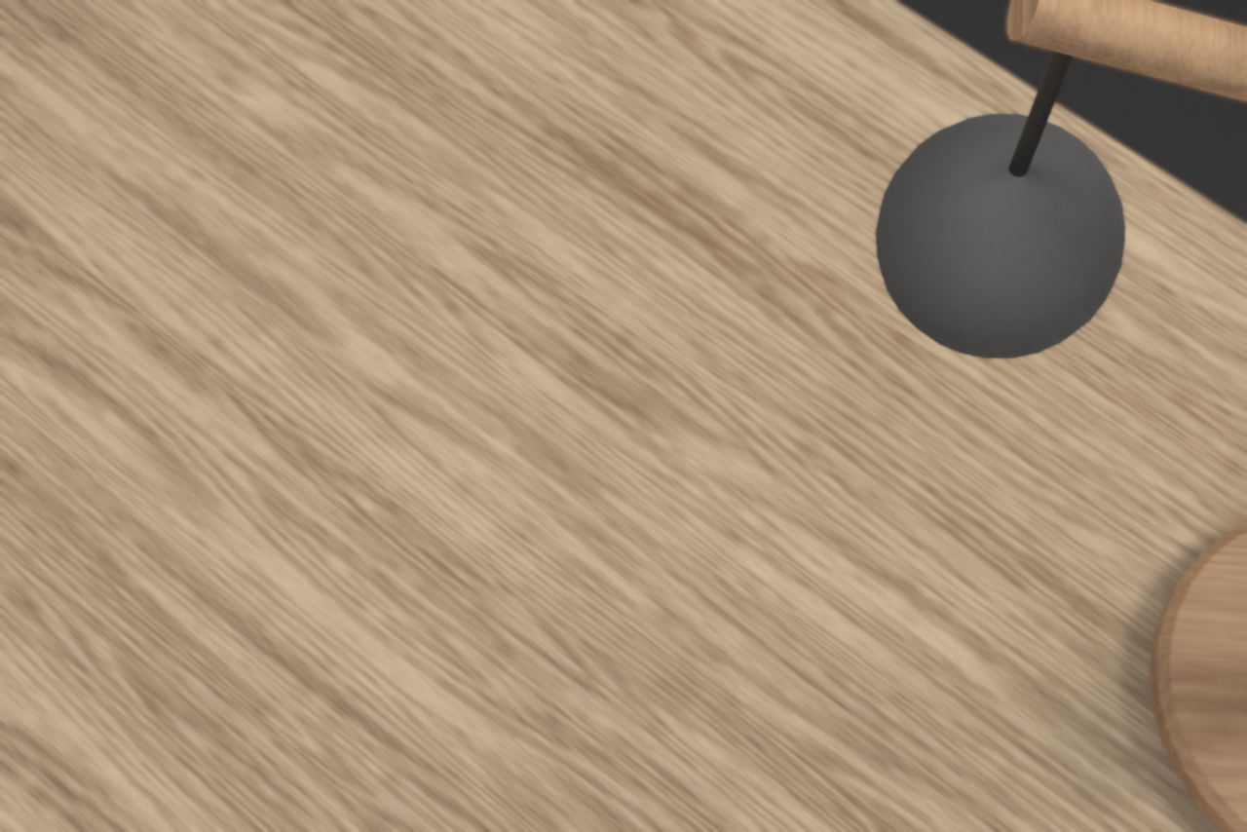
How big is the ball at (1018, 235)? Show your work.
Real size ~ 4.1 cm
Opposite edges: (876, 235), (1124, 235)
Size in pixels = 1124 - 876 = 248 px
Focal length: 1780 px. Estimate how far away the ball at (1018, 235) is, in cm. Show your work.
Depth = focal length * real size / size in pixels = 1780 * 4.1 / 248 = 29.4 cm
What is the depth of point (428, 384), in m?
0.583
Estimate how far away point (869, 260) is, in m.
0.602
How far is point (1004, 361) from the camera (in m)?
0.587
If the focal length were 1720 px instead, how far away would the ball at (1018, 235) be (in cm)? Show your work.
Depth = focal length * real size / size in pixels = 1720 * 4.1 / 248 = 28.4 cm
